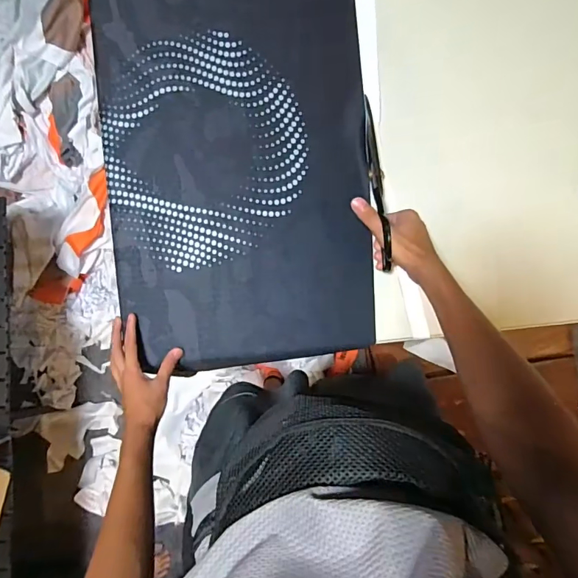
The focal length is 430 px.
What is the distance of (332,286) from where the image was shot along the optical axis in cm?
60.7

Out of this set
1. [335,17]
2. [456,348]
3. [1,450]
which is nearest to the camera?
[456,348]

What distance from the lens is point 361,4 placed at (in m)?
0.601

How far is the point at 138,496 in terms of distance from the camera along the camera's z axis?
0.465m

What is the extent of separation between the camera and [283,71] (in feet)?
1.982

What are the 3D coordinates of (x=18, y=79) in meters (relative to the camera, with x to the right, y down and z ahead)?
(-0.750, -0.580, 1.086)

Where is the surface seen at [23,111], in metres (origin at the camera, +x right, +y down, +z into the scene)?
(-0.766, -0.511, 1.138)

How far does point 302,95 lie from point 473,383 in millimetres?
444

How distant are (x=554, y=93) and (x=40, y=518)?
1.723 m

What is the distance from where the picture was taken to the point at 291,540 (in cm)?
32.6

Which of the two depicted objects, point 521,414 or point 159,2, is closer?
point 521,414

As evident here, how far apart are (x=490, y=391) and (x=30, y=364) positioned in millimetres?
1447

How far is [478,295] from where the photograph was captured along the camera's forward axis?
2.102ft

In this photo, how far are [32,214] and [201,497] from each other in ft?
3.611

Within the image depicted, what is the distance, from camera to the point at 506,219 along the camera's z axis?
637mm

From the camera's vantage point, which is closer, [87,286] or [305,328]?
[305,328]

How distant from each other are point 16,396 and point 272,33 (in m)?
1.427

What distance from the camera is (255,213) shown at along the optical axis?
23.90 inches

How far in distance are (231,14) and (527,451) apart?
0.645 m

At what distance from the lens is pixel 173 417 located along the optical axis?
53.45 inches

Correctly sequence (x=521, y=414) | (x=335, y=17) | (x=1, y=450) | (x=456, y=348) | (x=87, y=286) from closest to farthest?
(x=521, y=414) → (x=456, y=348) → (x=335, y=17) → (x=1, y=450) → (x=87, y=286)

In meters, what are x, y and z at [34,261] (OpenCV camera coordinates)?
(-0.763, -0.082, 1.213)

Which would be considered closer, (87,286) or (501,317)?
(501,317)
